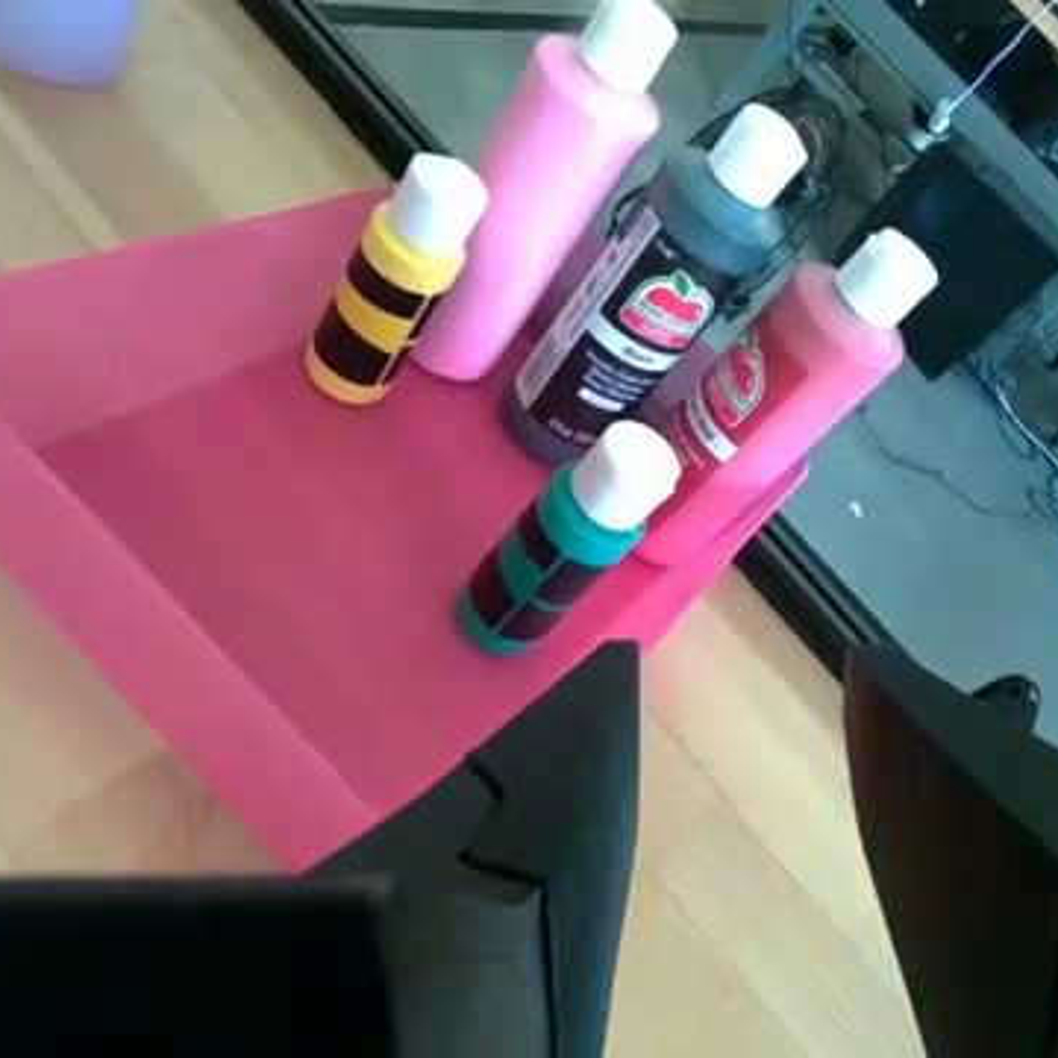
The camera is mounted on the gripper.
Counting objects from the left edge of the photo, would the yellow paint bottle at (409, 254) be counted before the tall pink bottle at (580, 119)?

Yes.

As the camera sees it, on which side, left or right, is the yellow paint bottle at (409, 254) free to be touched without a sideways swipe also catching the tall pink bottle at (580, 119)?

Left.

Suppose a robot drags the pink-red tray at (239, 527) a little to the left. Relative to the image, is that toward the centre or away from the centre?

Away from the centre.

